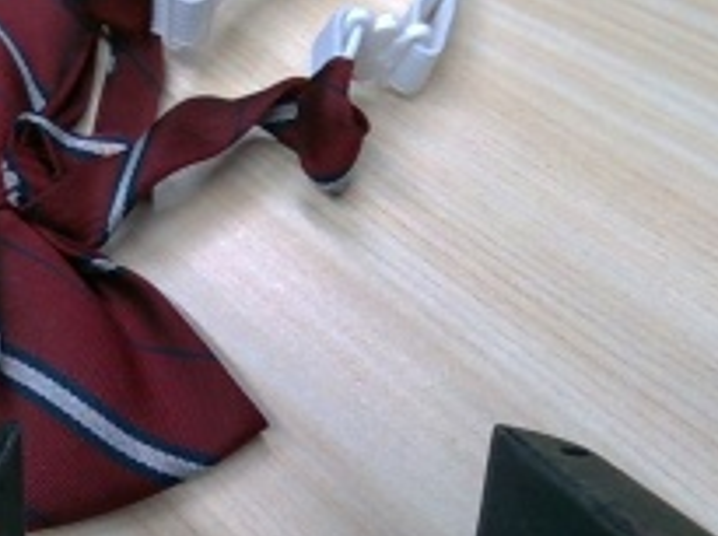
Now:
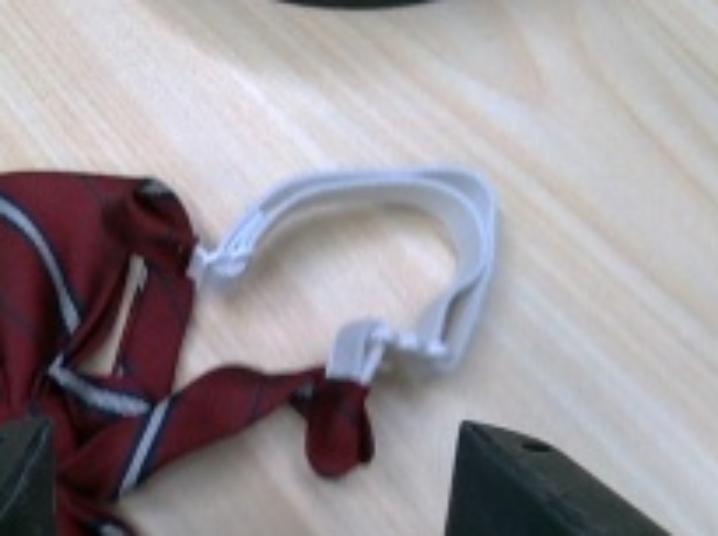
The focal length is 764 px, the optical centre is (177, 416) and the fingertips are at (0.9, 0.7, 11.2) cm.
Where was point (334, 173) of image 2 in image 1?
out of view
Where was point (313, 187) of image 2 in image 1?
out of view
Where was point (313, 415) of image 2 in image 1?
[299, 124]
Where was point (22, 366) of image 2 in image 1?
out of view
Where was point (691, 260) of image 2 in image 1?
out of view
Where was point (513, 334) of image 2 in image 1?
[493, 44]
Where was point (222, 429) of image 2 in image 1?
[205, 149]
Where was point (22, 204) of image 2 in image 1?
out of view
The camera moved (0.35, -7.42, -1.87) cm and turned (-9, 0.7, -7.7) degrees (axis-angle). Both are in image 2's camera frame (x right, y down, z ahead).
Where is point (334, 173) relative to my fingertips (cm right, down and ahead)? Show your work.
In image 1: out of view, so can't triangulate
Depth by eye ≈ 16.3 cm
Right of the camera = (x − centre x) × depth / focal length = (334 − 177) × 16.3 / 764 = 3.3 cm
Down from the camera = (y − centre y) × depth / focal length = (173 − 416) × 16.3 / 764 = -5.2 cm
Offset = (right, down, depth) − fingertips = (3.3, -5.2, 16.3) − (0.9, 0.7, 11.2) = (2.4, -5.9, 5.1) cm
Between the fingers? no
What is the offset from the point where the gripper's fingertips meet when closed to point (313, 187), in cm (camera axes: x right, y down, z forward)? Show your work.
In image 1: out of view, so can't triangulate
Depth by eye ≈ 16.2 cm
Right of the camera = (x − centre x) × depth / focal length = (313 − 177) × 16.2 / 764 = 2.9 cm
Down from the camera = (y − centre y) × depth / focal length = (187 − 416) × 16.2 / 764 = -4.9 cm
Offset = (right, down, depth) − fingertips = (2.9, -4.9, 16.2) − (0.9, 0.7, 11.2) = (2.0, -5.6, 5.0) cm
Between the fingers? no
